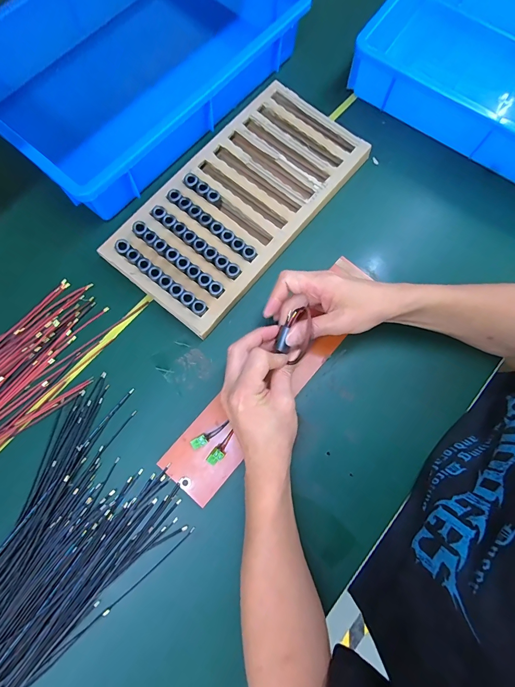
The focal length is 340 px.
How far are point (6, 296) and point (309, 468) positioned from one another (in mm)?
436

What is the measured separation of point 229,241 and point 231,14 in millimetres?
417

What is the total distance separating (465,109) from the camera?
17.12 inches

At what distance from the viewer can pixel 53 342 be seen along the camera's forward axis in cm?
41.7

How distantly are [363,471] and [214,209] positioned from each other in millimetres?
377

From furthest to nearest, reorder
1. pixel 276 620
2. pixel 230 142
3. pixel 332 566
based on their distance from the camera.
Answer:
pixel 230 142 → pixel 332 566 → pixel 276 620

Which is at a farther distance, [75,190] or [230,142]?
[230,142]

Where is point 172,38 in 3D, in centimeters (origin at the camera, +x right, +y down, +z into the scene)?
(-13.9, -49.9, 55.2)

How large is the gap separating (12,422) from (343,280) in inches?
16.22

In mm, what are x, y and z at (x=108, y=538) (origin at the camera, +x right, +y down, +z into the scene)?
(-163, 213, 368)

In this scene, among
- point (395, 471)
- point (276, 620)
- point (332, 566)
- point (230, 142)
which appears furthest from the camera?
point (230, 142)

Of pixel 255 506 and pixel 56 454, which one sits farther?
pixel 56 454

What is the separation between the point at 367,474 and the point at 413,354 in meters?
0.16

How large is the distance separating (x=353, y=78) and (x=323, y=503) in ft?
1.92

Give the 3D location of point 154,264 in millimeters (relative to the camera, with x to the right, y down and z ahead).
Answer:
(-132, -102, 431)

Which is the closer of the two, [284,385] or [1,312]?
[284,385]

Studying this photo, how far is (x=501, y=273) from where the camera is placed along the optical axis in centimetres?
51.5

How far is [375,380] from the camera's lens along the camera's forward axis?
1.398 ft

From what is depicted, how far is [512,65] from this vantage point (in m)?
0.57

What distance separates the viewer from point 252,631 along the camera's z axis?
30.4 centimetres

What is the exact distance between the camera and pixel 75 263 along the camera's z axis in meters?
0.44

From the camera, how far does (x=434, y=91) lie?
1.441ft

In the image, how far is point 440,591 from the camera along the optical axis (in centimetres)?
27.1
